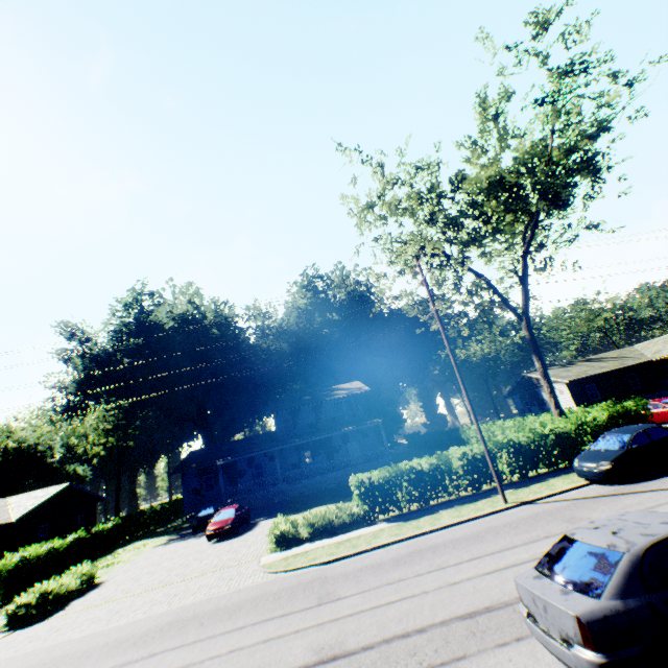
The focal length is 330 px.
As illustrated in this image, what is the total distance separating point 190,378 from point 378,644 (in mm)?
49703

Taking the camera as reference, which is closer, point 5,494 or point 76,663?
point 76,663

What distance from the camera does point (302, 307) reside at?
6141 cm

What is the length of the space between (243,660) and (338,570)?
15.0 feet

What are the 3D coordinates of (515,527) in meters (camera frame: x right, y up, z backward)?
(6.05, -6.47, -11.16)

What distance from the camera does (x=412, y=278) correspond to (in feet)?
77.8

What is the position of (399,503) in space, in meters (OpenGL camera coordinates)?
(3.23, -8.39, -16.52)

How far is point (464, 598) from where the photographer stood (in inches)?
302

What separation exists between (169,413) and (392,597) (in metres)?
42.8

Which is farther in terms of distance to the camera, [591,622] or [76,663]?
[76,663]

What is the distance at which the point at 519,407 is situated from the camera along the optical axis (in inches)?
1718

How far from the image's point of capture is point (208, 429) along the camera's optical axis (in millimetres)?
56156

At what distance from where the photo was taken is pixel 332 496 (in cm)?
2862

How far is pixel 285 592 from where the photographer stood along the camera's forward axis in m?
10.6

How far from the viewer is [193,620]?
1025 cm

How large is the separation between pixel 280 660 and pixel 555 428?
17390mm

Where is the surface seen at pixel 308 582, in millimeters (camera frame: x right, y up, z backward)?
(-836, -8134, -10914)

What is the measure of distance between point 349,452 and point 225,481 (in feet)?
42.0

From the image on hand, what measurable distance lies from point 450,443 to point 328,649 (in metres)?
40.3

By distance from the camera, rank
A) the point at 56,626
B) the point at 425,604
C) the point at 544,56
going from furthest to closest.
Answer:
the point at 544,56, the point at 56,626, the point at 425,604

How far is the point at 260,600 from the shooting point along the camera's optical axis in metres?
10.5

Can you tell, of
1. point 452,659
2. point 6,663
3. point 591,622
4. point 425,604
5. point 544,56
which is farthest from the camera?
point 544,56

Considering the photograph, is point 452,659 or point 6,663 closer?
point 452,659
